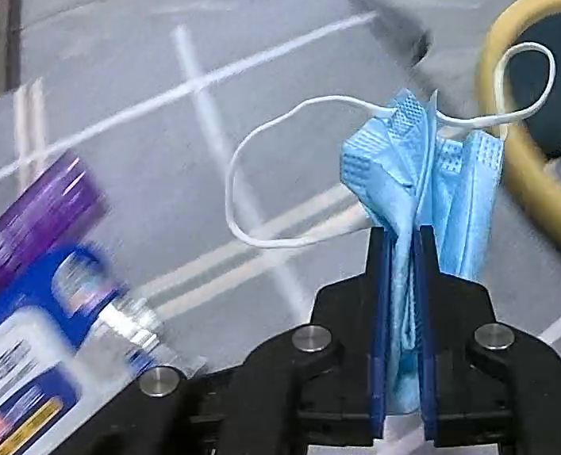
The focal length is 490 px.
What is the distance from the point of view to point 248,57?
31.8 cm

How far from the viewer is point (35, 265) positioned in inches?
9.14

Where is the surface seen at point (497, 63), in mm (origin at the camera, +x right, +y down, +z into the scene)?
(128, -96, 257)

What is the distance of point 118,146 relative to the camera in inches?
11.54

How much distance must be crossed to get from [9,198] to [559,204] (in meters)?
0.318

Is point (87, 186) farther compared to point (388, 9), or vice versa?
point (388, 9)

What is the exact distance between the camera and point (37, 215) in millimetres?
243

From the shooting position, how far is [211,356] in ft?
0.758

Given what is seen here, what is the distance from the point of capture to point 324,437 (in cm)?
7.1

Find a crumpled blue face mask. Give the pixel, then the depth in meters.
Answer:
[424,177], 0.127 meters

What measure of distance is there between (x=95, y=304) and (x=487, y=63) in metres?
0.253

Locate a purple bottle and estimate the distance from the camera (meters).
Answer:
[35, 221], 0.242 meters

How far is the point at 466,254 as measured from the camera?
0.119 metres

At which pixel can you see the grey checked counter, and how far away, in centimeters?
(261,82), 30.7 centimeters

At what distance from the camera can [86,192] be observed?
259mm

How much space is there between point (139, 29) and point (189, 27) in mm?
412

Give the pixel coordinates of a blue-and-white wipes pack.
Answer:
(7,399)

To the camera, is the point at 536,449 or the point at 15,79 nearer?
the point at 536,449

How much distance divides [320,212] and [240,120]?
0.265 feet

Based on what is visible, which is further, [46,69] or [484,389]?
[46,69]

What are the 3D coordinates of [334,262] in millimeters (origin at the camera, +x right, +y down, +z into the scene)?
(27, 18, 248)
